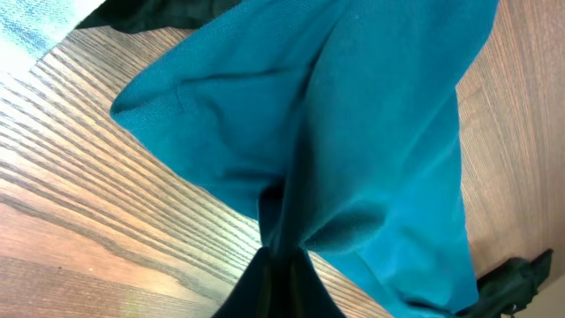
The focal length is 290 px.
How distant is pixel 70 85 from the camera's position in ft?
0.53

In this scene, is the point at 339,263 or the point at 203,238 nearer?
the point at 203,238

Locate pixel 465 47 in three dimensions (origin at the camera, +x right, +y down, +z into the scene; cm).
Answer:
(15.2, -9.4, 23.7)

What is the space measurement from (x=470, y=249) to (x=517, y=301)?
11.36 inches

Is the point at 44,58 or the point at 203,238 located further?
the point at 203,238

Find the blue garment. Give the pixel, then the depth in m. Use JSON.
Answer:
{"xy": [354, 132], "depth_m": 0.225}

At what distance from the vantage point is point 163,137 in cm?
18.2

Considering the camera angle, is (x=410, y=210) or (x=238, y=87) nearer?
(x=238, y=87)

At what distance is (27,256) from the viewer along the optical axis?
0.682ft

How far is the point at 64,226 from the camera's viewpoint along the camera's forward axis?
205 millimetres

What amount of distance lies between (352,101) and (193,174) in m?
0.13

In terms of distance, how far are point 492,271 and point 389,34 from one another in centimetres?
62.6

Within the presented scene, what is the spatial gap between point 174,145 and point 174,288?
6.62 inches

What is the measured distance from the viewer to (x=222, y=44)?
16.3 cm

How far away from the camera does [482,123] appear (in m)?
0.32

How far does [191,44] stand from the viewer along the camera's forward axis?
158mm

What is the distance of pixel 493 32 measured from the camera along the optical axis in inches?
10.13

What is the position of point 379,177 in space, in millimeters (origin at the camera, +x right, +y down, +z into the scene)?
(88, 16, 262)
